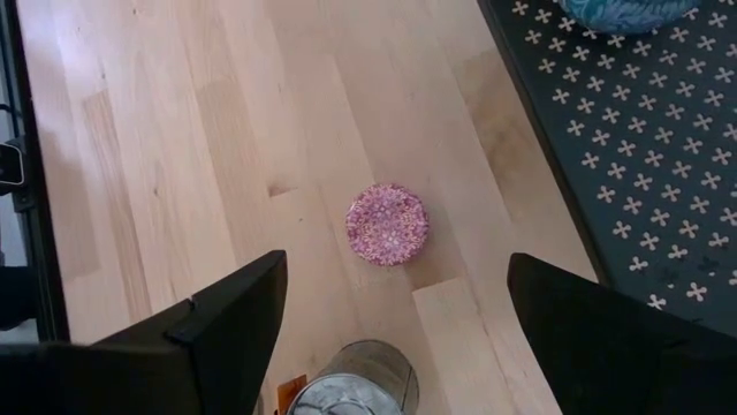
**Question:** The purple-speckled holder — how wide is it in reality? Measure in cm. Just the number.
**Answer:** 5.9

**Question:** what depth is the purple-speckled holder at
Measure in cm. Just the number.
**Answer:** 27.6

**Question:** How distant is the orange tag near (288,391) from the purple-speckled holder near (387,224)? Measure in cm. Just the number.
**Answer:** 12.9

